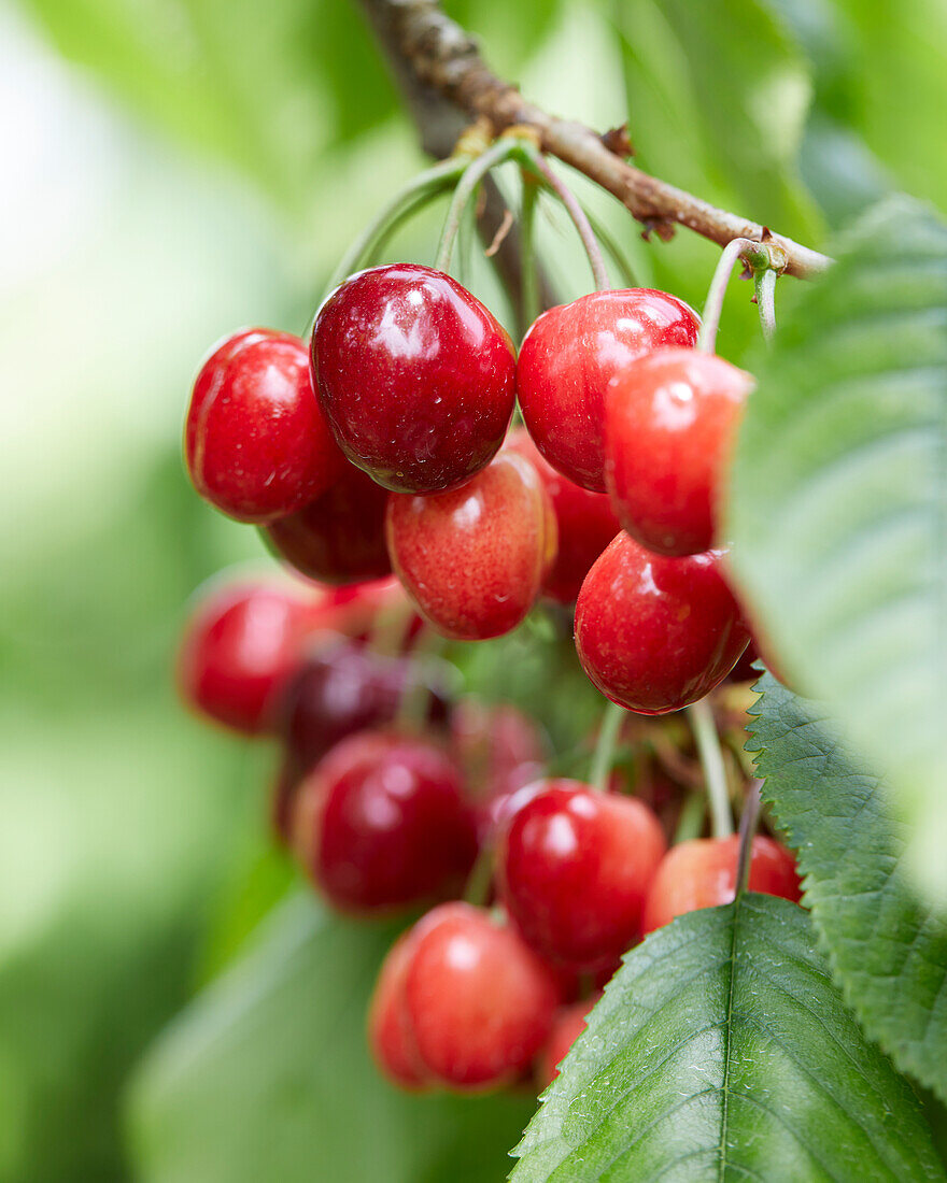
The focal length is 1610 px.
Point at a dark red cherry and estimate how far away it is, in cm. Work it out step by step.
Pixel: (413, 376)
Endpoints: (368, 272), (458, 483)
Size in pixels = √((458 - 368)² + (483 - 272)²) = 229 px
Actual size ≈ 2.4 cm
Depth = focal length · actual size / size in pixels = 1610 · 2.4 / 229 = 16.9 cm
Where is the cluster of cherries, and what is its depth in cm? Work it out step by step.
Pixel: (470, 571)
Endpoints: (447, 275), (506, 1080)
Size in pixels = √((506 - 447)² + (1080 - 275)²) = 807 px
Actual size ≈ 9.6 cm
Depth = focal length · actual size / size in pixels = 1610 · 9.6 / 807 = 19.2 cm
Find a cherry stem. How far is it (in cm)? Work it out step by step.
Pixel: (394, 212)
Endpoints: (323, 296), (462, 154)
Size in pixels = √((462 - 323)² + (296 - 154)²) = 199 px
Actual size ≈ 2.4 cm
Depth = focal length · actual size / size in pixels = 1610 · 2.4 / 199 = 19.4 cm
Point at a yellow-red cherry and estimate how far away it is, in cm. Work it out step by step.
Pixel: (655, 626)
Endpoints: (590, 571), (720, 681)
Size in pixels = √((720 - 590)² + (681 - 571)²) = 170 px
Actual size ≈ 1.7 cm
Depth = focal length · actual size / size in pixels = 1610 · 1.7 / 170 = 16.1 cm
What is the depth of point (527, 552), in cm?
17.9
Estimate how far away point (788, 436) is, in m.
0.138
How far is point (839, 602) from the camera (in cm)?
13.3
